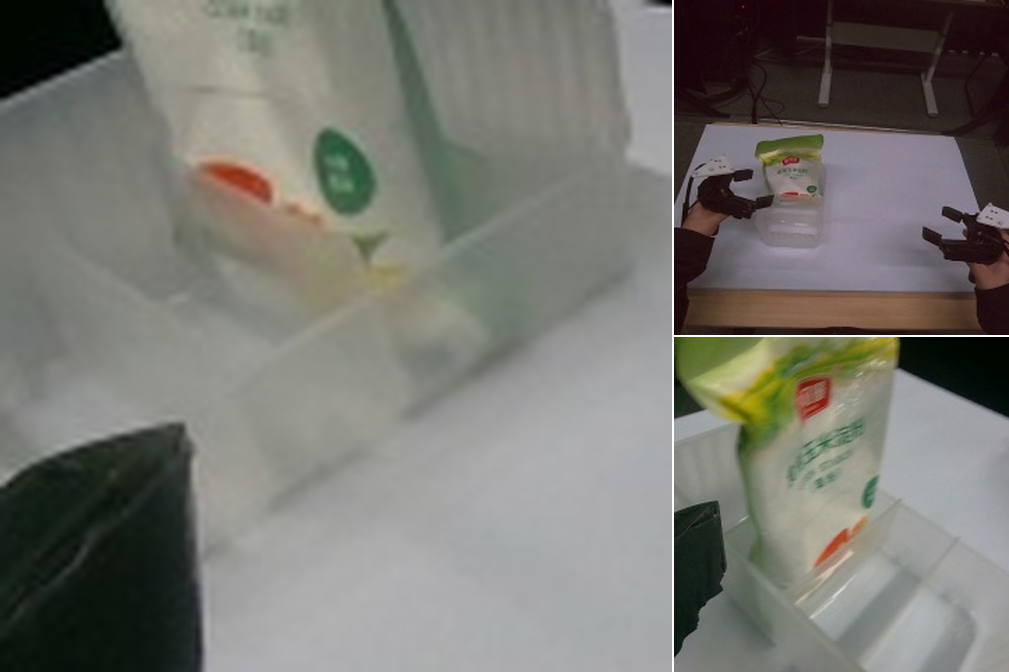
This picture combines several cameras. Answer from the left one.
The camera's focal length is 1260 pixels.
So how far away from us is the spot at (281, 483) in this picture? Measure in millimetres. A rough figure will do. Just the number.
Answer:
370
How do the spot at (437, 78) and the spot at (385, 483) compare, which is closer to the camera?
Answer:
spot at (385, 483)
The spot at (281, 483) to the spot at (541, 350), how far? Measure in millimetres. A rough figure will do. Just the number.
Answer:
98
